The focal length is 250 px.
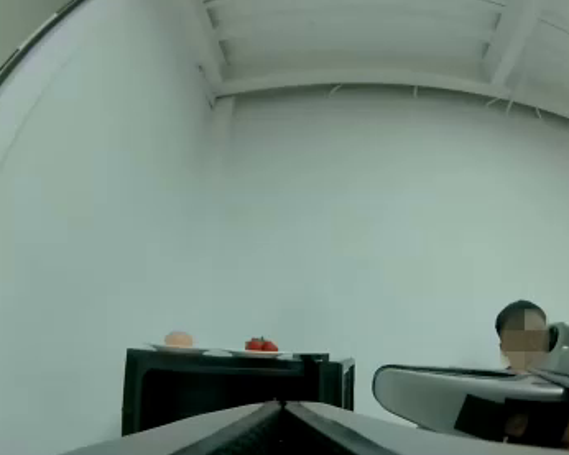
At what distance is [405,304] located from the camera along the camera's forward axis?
1.079 metres

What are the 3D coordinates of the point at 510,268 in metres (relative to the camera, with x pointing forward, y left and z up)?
(1.055, -1.214, -0.161)

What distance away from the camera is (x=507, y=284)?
1.025 meters

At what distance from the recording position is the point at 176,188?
4.105ft

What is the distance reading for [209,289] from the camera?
124.8 centimetres

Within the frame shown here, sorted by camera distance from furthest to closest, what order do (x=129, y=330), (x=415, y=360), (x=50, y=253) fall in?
1. (x=415, y=360)
2. (x=129, y=330)
3. (x=50, y=253)

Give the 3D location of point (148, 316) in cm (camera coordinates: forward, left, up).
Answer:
(91.0, 57.2, -35.3)

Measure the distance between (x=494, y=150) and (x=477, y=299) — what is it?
101.7cm

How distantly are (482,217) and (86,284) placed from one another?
1.831 m

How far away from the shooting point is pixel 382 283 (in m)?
1.139

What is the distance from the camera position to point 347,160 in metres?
1.459

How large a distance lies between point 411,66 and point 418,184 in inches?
34.60

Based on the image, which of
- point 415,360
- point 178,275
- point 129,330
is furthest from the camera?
point 178,275

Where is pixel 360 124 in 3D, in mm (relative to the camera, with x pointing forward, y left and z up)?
(1564, -484, 678)

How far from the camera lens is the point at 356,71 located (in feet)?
5.128

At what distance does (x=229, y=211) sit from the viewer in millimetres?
1431

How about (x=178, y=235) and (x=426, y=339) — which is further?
(x=178, y=235)

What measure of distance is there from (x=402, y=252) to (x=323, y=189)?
54.2cm

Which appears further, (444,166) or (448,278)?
(444,166)

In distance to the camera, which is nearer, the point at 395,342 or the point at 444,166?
the point at 395,342

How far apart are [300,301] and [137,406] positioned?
91.3 cm

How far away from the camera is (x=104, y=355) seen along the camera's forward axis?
2.105 ft

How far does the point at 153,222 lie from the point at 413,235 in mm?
1260
